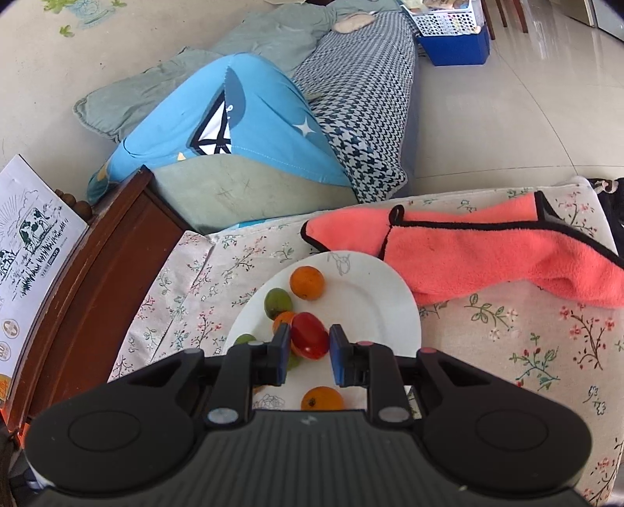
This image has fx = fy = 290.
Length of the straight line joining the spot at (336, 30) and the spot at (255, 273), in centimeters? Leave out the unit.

140.5

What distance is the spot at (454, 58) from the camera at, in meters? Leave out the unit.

1.110

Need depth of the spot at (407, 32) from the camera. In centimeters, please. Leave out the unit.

104.9

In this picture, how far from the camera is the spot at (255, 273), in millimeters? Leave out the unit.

376

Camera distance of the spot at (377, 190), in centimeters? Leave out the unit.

48.5

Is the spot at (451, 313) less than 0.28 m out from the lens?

Yes.

